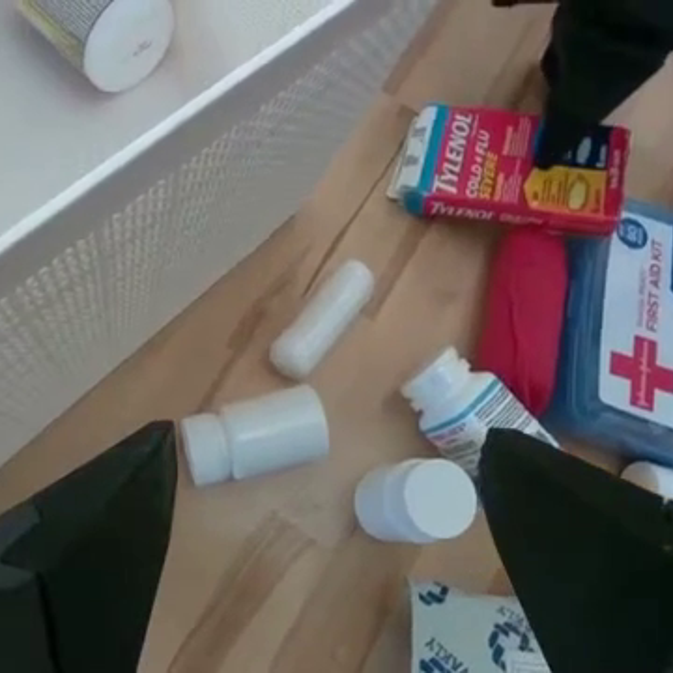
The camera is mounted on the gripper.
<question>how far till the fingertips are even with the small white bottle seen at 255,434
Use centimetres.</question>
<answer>19.8</answer>
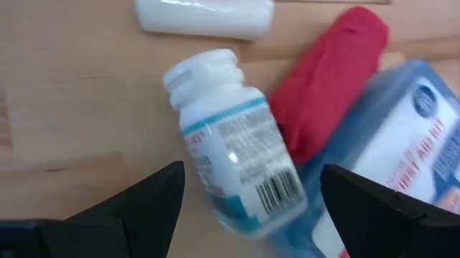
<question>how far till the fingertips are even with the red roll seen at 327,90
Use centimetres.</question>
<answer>3.6</answer>
